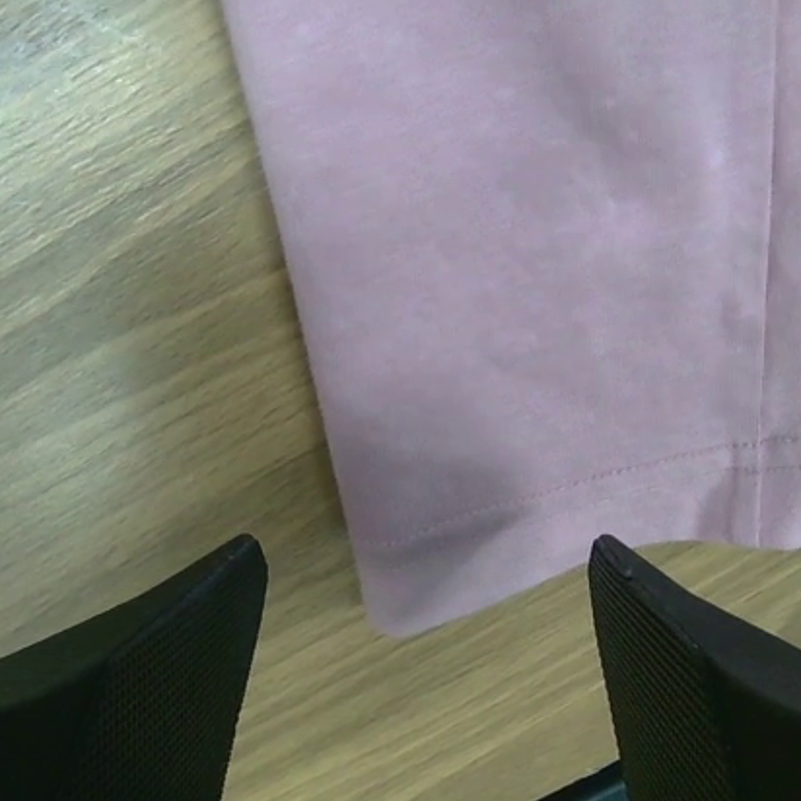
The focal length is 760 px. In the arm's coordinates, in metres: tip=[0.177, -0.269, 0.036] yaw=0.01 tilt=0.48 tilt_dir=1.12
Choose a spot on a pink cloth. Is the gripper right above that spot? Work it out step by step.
Pink cloth: at (663, 261)
Going straight down, the gripper lands at: (405, 505)
Gap right in the image ≈ 0.056 m
Gap up in the image ≈ 0.048 m
Image right, in the arm's axes = (cos(yaw), sin(yaw)) = (cos(0.01), sin(0.01)) = (1.000, 0.010)
Image up, in the arm's axes = (-sin(yaw), cos(yaw)) = (-0.010, 1.000)
Move = gap right · image right + gap up · image up = 0.056 · (1.000, 0.010) + 0.048 · (-0.010, 1.000) = (0.056, 0.049) m
New position = tip + move = (0.177, -0.269) + (0.056, 0.049) = (0.233, -0.220) m
Length of the move = √(0.056² + 0.049²) = 0.074 m
Lined up (within 0.02 m)? 0.074 ≥ 0.02, so no
